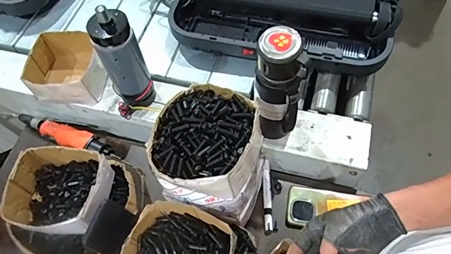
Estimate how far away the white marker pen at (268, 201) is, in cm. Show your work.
Opposite edges: (264, 159), (271, 233)
Actual span across the view: about 14.6 cm
Span in pixels = sqrt((271 - 264)^2 + (233 - 159)^2) = 74 px
Focal length: about 360 px
Depth = focal length * actual span / span in pixels = 360 * 14.6 / 74 = 71.0 cm
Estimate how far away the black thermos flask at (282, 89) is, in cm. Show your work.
Opposite edges: (283, 25), (278, 139)
Actual span across the view: about 19.3 cm
Span in pixels = sqrt((283 - 278)^2 + (139 - 25)^2) = 114 px
Depth = focal length * actual span / span in pixels = 360 * 19.3 / 114 = 60.9 cm
